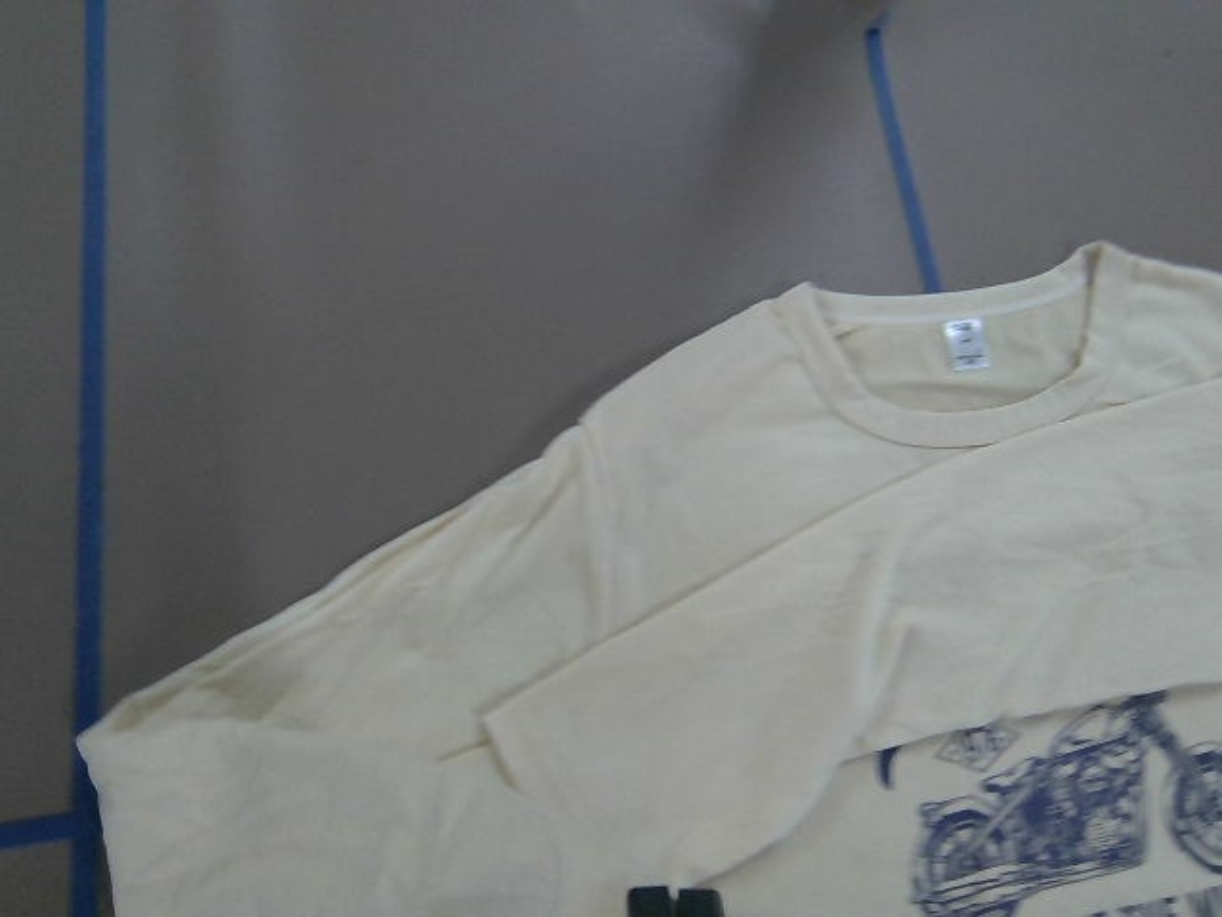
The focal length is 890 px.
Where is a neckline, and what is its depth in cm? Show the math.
Position in the image: (1100, 266)
Edge pixels: (955, 291), (976, 444)
Size in pixels = √((976 - 955)² + (444 - 291)²) = 154 px
Physical size ≈ 8.1 cm
Depth = focal length · physical size / size in pixels = 890 · 8.1 / 154 = 46.8 cm
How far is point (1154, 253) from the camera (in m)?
0.475
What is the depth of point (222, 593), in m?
0.368
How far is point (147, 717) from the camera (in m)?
0.349
